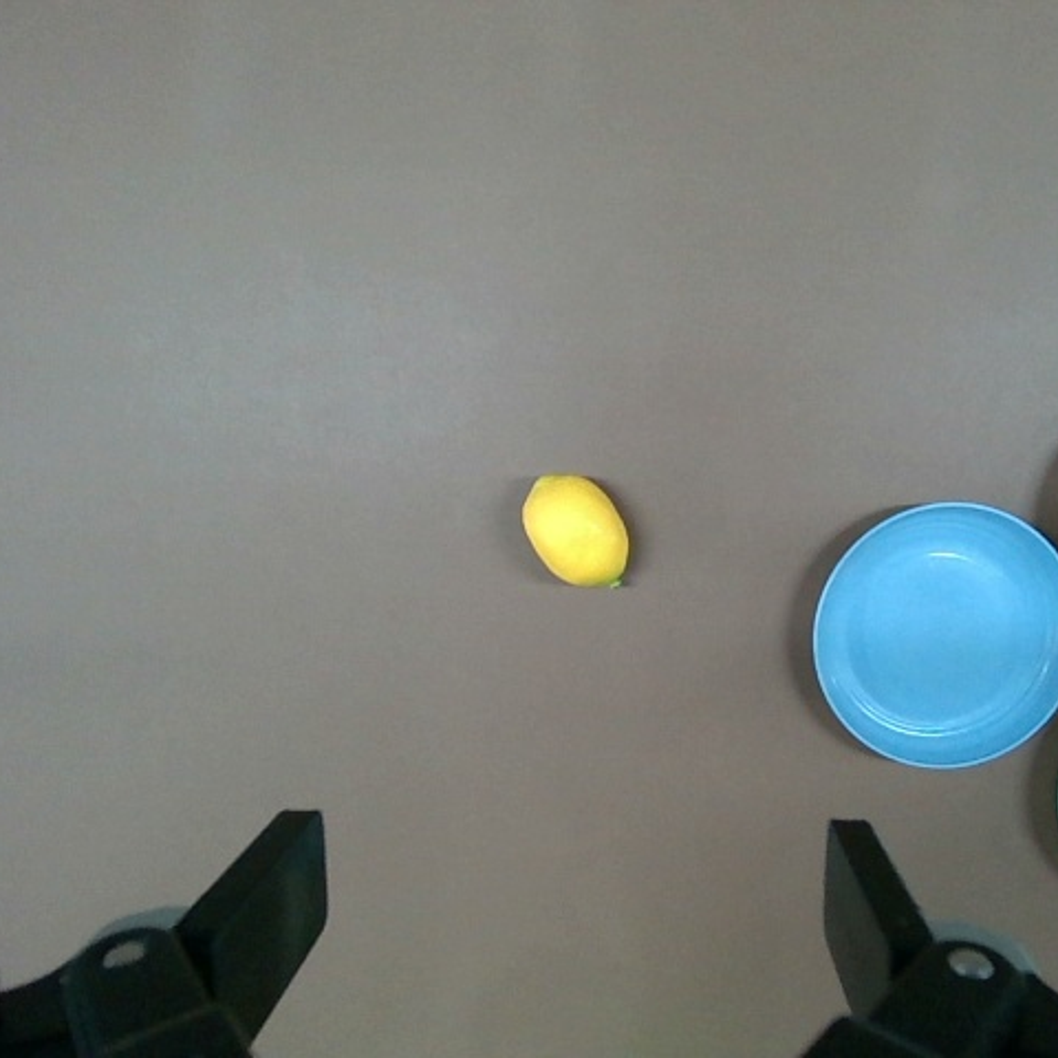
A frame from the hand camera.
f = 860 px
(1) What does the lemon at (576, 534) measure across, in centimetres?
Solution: 6.8 centimetres
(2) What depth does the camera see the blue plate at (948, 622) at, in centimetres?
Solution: 63.3 centimetres
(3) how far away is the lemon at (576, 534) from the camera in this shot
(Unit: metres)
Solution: 0.579 metres
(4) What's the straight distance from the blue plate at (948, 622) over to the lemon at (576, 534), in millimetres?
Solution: 286 millimetres
